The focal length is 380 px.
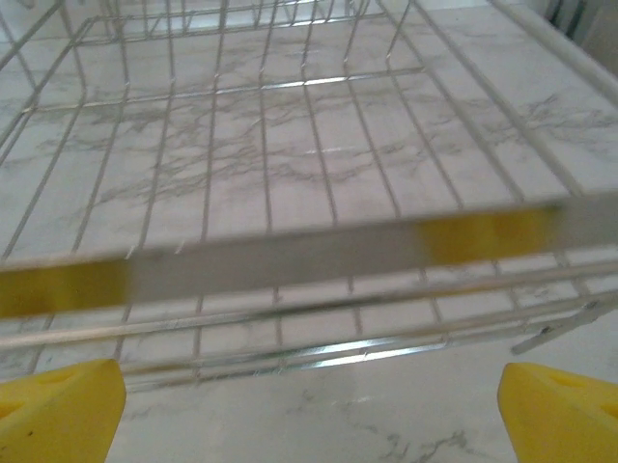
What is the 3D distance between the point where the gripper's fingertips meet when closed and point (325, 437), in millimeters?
61

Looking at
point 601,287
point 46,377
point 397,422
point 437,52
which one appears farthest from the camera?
point 437,52

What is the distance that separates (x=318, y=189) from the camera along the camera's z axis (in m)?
0.23

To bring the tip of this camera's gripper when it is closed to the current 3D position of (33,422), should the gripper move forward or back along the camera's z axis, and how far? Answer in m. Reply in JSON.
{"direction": "back", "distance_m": 0.028}

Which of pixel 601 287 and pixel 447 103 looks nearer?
pixel 601 287

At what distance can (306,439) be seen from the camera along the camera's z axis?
0.457 feet

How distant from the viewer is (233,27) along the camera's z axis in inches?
15.51

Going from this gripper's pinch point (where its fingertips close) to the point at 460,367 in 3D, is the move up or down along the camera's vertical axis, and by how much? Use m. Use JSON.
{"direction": "down", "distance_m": 0.018}

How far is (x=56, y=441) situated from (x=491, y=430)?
0.14 m

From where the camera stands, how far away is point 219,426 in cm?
14.4

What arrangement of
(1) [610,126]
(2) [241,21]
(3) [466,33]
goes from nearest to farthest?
1. (1) [610,126]
2. (3) [466,33]
3. (2) [241,21]

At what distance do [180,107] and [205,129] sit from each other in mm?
41

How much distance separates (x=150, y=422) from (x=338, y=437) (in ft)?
0.24

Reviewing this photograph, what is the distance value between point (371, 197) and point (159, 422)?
153 mm

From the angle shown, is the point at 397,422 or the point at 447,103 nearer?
the point at 397,422

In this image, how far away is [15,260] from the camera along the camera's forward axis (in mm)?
196

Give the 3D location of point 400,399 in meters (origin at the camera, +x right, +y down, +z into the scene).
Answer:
(0.036, 0.064, 0.147)

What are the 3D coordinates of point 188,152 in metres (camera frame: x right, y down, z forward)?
(-0.082, -0.056, 0.258)

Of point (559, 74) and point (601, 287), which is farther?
point (559, 74)

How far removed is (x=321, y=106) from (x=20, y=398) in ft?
0.85

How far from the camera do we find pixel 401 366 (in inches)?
6.11

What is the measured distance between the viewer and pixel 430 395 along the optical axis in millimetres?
148

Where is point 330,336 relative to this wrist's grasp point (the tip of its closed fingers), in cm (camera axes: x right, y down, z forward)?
(0.9, 0.8, 7.2)

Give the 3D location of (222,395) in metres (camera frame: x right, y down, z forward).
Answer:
(-0.034, 0.064, 0.151)

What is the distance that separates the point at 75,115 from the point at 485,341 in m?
0.32

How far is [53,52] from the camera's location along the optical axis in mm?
380

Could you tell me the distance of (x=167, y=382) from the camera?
15.5cm
